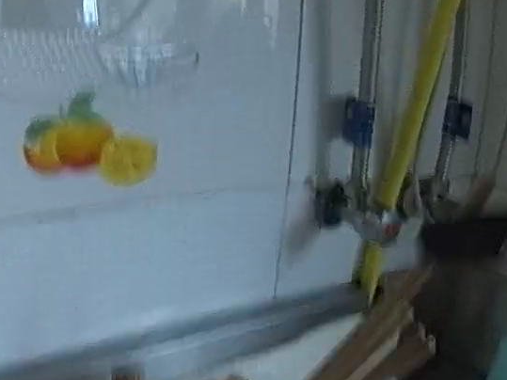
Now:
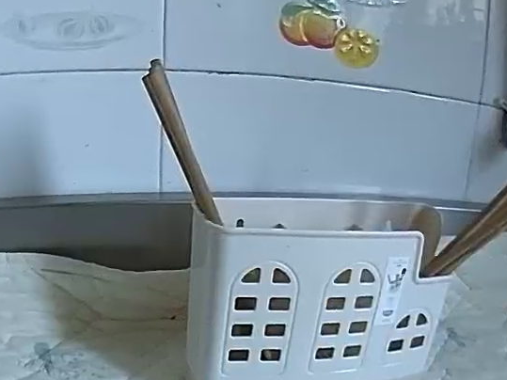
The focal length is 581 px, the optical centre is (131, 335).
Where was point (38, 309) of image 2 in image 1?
out of view
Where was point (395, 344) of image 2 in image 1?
out of view
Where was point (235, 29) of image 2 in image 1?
out of view
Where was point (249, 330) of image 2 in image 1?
out of view
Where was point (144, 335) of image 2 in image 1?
out of view
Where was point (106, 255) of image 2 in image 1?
out of view
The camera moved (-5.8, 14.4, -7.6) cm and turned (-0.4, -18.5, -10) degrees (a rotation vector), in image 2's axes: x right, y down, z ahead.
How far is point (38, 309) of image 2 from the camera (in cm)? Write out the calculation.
Match in image 1: out of view, so can't triangulate
Depth: about 49.1 cm
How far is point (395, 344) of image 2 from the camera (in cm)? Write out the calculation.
Match in image 1: out of view, so can't triangulate
Depth: about 39.4 cm
